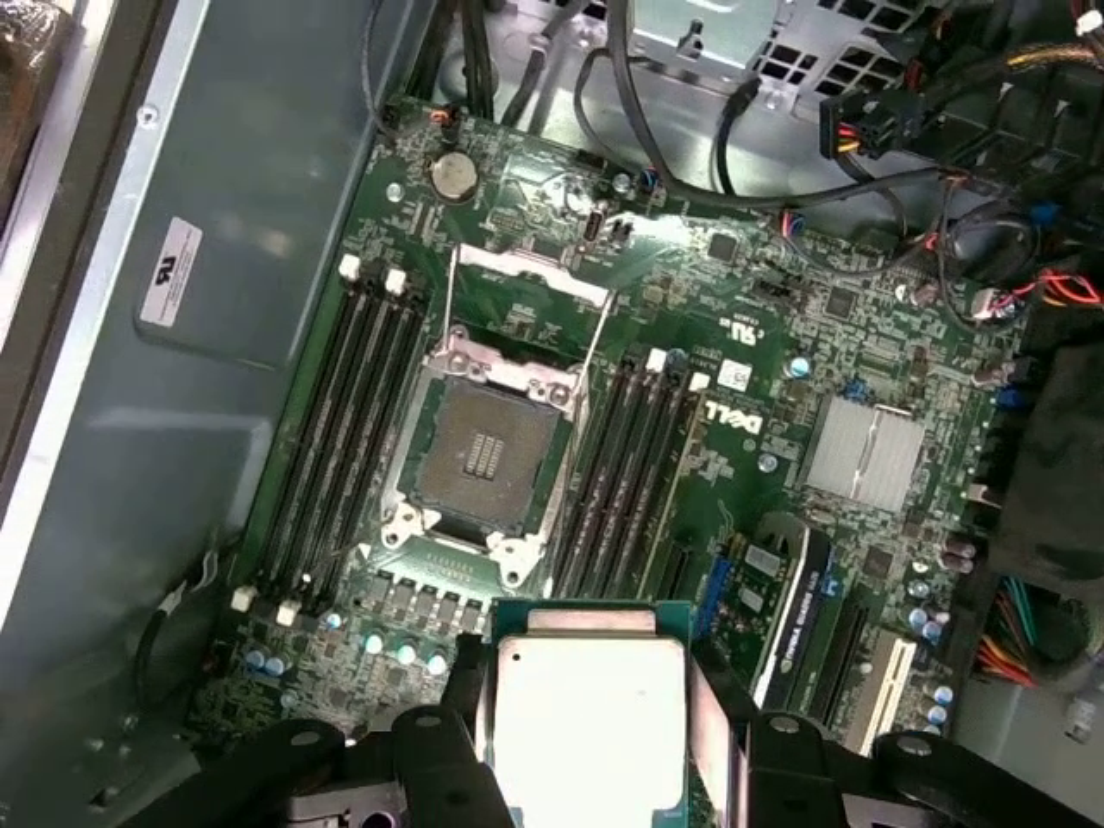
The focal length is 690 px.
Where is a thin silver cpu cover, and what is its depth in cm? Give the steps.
Pixel: (589, 737)
Edges: (494, 732), (685, 732)
Apparent size = 685 − 494 = 191 px
Real size ≈ 4.1 cm
Depth = focal length × real size / apparent size = 690 × 4.1 / 191 = 14.8 cm
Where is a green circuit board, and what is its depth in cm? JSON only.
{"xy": [711, 294], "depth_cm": 30.4}
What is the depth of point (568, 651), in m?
0.145
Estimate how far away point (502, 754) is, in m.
0.145
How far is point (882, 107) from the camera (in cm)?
22.0
